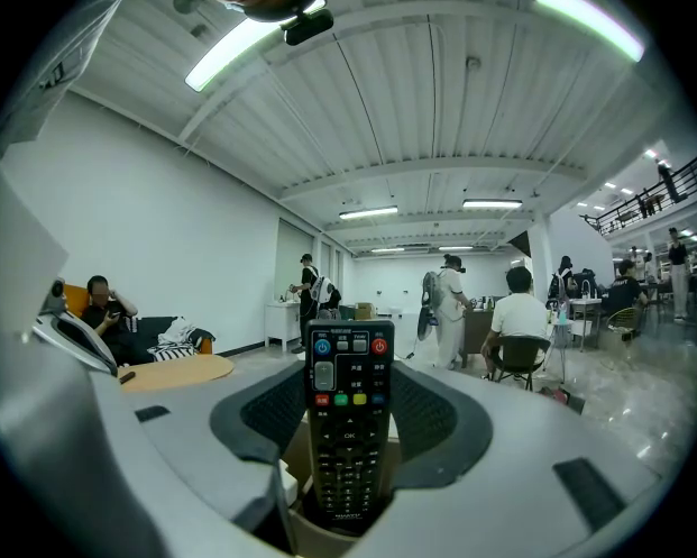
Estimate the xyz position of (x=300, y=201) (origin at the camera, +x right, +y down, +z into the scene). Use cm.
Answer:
(-102.4, -164.8, 335.1)

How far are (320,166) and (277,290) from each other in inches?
94.42

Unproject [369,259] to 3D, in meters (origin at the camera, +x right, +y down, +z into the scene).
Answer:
(0.659, -0.588, 5.183)

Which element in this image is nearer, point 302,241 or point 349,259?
point 302,241

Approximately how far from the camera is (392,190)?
293.0 cm

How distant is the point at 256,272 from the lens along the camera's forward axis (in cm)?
274.0

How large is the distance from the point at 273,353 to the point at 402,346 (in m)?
2.286

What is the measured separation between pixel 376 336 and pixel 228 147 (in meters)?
2.955

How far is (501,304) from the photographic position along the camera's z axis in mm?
1042

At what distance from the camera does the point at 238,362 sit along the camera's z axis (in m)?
1.993

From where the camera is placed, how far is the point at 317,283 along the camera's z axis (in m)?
2.715

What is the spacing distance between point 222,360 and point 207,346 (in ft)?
1.518

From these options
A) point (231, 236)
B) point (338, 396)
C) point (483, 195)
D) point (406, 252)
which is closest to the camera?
point (338, 396)

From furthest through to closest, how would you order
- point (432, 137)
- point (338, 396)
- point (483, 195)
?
point (483, 195), point (432, 137), point (338, 396)

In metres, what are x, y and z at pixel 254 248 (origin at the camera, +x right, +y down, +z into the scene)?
(-1.633, -0.526, 2.698)

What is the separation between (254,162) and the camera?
2.080m

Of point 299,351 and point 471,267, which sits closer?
point 299,351

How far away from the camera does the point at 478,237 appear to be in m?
4.144

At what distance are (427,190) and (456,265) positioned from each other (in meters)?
1.768

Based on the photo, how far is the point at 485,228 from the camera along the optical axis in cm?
393.8

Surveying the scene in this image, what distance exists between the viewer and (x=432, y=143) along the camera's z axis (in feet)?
5.650

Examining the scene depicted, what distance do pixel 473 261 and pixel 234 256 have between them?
584.3 cm

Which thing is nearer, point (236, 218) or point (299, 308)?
point (236, 218)
